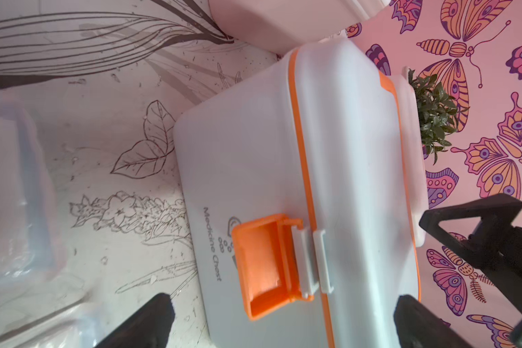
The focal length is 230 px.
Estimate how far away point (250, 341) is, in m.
0.17
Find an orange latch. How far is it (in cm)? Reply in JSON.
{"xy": [267, 271], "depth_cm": 12.2}
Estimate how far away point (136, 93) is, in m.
0.18
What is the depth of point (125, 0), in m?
0.17
